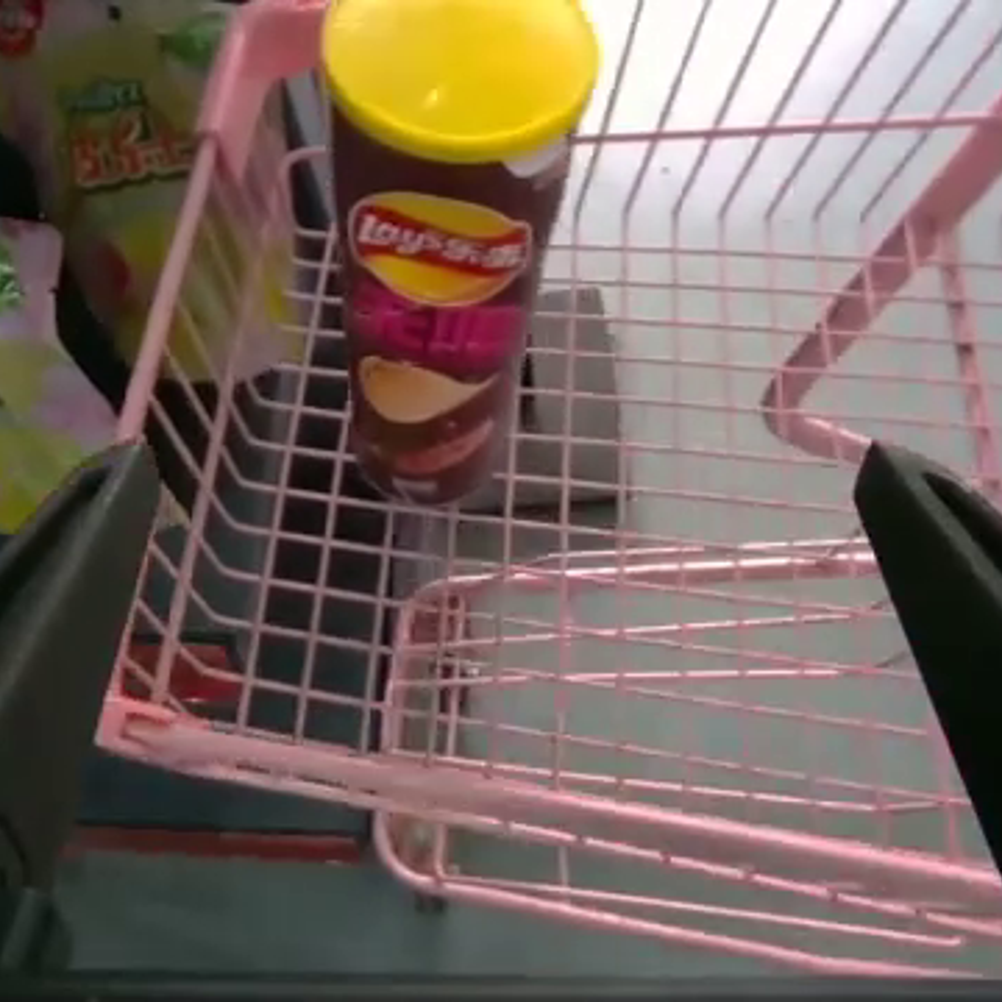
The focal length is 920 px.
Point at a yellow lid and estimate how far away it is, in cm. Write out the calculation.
Location: (457, 73)
Edges: (329, 82), (594, 82)
Size in pixels = 594 − 329 = 265 px
Real size ≈ 6.4 cm
Depth = focal length × real size / size in pixels = 920 × 6.4 / 265 = 22.2 cm
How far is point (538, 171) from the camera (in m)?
0.23
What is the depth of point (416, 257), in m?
0.27
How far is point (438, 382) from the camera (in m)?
0.31
